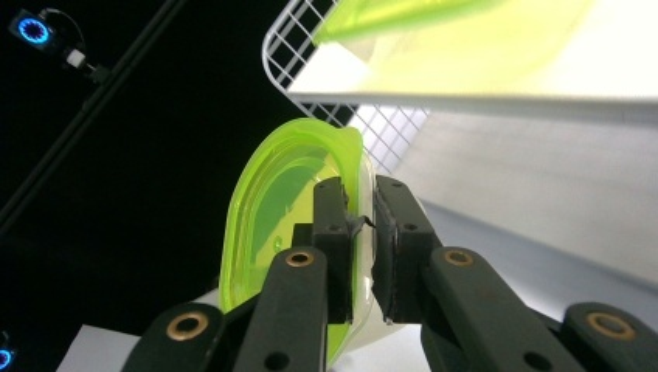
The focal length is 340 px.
Compute the depth of the surface at x=326, y=47 in camera coordinates. No need to be exact.
Answer: Along the camera's viewing axis, the surface at x=326, y=47 is 0.36 m out.
Tell me the distance from the viewpoint to the surface at x=483, y=103. No need to be exact.
Answer: Seen from the camera, the surface at x=483, y=103 lies at a depth of 0.16 m.
Which lies at a shorter distance from the camera: the surface at x=143, y=67 or the surface at x=595, y=89?
Answer: In the comparison between the surface at x=143, y=67 and the surface at x=595, y=89, the closer to the camera is the surface at x=595, y=89.
Using depth, how far is the surface at x=143, y=67 from the surface at x=47, y=303? No need to be exact.
Answer: The actual distance between the surface at x=143, y=67 and the surface at x=47, y=303 is close to 0.80 m.
Where along the depth axis is the surface at x=124, y=95, counting from the camera? No need to be exact.
Answer: From the viewpoint of this photo, the surface at x=124, y=95 is 1.00 m away.
How far away does the surface at x=340, y=192 sit from the point where this was shot? No need to be exact.
Answer: The estimated depth of the surface at x=340, y=192 from the camera is 0.10 m.
